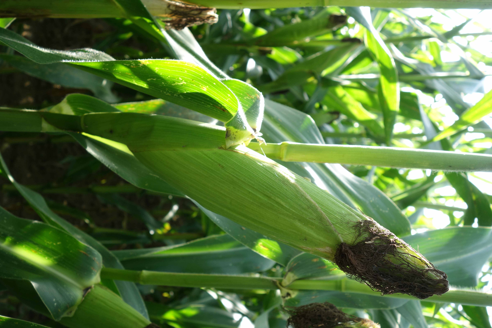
the green leaf near [309, 133] range from camera = 43.1 centimeters
the green husk near [267, 198] longest dimension = 26.2 centimeters
